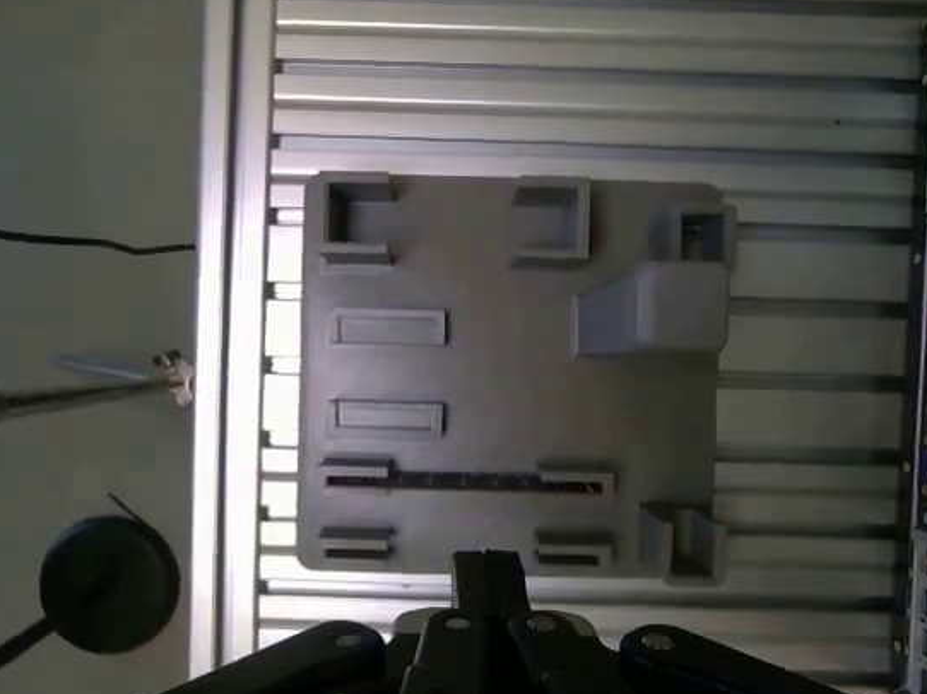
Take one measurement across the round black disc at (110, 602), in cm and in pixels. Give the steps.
Real size: about 23.2 cm
Edge pixels: (110, 517), (110, 652)
Apparent size = 652 - 517 = 135 px
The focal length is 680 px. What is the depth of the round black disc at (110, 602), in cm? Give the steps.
Distance from the camera = focal length * real size / apparent size = 680 * 23.2 / 135 = 116.9 cm
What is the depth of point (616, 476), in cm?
35.0
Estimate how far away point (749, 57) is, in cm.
35.2
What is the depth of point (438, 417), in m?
0.34
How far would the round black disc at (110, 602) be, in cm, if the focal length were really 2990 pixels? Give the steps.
Distance from the camera = focal length * real size / apparent size = 2990 * 23.2 / 135 = 513.8 cm
